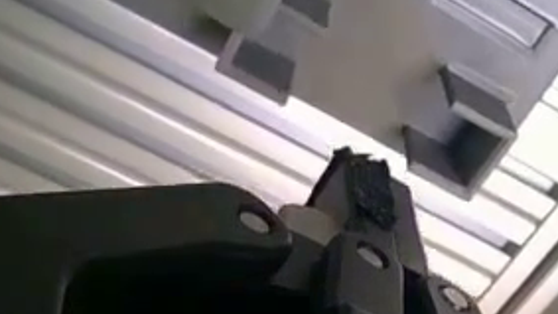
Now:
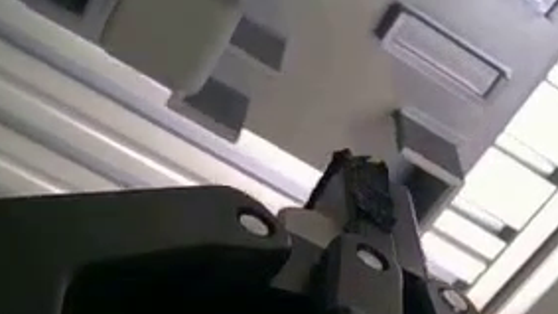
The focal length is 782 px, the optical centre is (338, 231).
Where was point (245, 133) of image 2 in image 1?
[291, 98]
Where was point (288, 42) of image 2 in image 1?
[333, 3]
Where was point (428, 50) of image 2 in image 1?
[475, 3]
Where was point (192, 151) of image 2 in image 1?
[237, 120]
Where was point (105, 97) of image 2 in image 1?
[149, 69]
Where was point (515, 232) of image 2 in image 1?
out of view
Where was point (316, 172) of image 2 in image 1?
[362, 137]
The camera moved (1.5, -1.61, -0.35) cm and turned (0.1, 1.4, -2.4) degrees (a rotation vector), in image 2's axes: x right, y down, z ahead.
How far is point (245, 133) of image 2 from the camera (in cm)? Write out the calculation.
Same point in image 1: (291, 98)
Lens distortion: small
With the camera's turn undone = (291, 98) rotated by (-0.1, -1.4, 2.4) degrees = (277, 97)
Shift in y = 97 - 133 = -36 px
Pixels from centre = 97 - 231 = -134 px
Depth = (focal length * move down - pixels from centre * move ahead) / shift = (782 * (-1.61) - (-134) * (-0.35)) / (-36) = (-1259.02 - 46.9) / (-36) = -1305.92 / (-36) = 36.3 cm
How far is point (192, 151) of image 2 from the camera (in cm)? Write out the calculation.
Same point in image 1: (237, 120)
Lens distortion: small
With the camera's turn undone = (237, 120) rotated by (-0.1, -1.4, 2.4) degrees = (222, 116)
Shift in y = 116 - 151 = -35 px
Pixels from centre = 116 - 231 = -115 px
Depth = (focal length * move down - pixels from centre * move ahead) / shift = (782 * (-1.61) - (-115) * (-0.35)) / (-35) = (-1259.02 - 40.25) / (-35) = -1299.27 / (-35) = 37.1 cm
